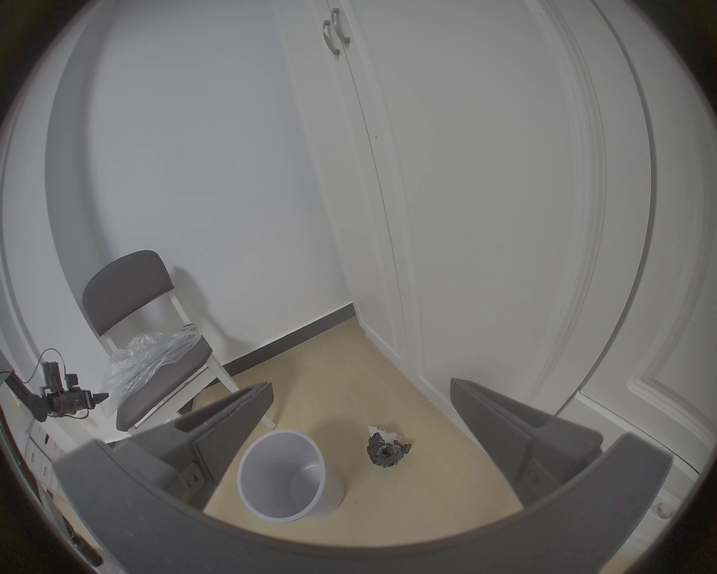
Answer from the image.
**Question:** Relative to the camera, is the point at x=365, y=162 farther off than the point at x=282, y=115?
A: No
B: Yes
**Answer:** A

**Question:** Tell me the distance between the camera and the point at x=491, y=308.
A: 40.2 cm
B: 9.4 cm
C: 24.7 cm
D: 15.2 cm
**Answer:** C

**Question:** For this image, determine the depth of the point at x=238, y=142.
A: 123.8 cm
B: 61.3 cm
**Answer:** B

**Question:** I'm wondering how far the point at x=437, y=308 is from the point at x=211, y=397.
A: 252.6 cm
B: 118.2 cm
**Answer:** B

